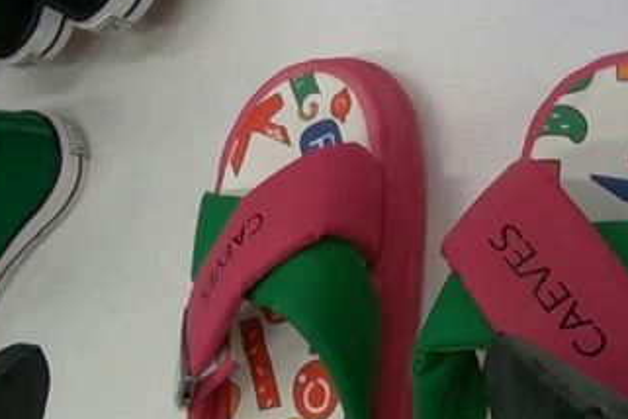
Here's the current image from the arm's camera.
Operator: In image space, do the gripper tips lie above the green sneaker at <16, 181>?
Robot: no
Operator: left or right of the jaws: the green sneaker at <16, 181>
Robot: left
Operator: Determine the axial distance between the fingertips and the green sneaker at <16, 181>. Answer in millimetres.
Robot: around 240 mm
